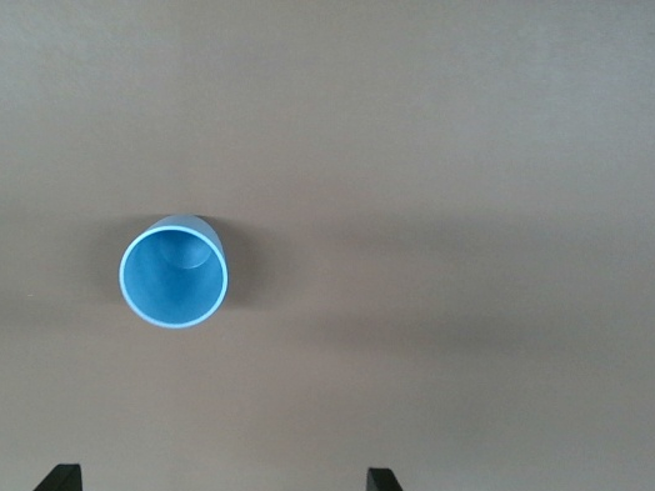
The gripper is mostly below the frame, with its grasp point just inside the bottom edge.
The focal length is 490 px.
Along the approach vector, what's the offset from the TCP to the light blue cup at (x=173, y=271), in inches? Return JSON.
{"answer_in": 11.6}
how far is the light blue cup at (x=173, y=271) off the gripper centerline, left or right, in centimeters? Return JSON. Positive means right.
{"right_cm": -6.8}
